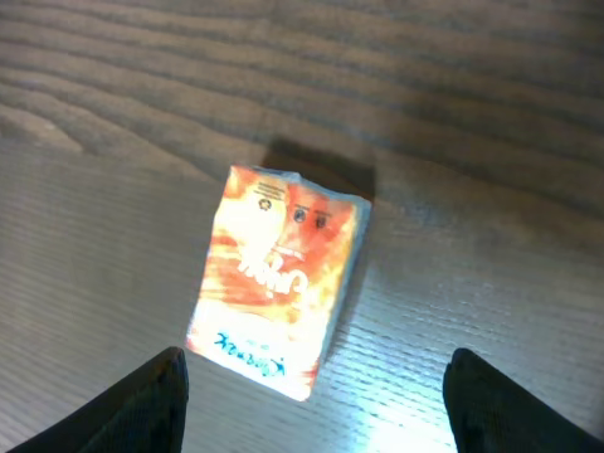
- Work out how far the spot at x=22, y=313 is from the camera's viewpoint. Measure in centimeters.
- 22.9 cm
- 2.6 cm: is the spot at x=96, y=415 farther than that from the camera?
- yes
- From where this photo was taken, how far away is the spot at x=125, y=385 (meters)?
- 0.076 m
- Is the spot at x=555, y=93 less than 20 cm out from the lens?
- yes
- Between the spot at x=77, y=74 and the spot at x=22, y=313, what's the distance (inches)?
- 5.3 in
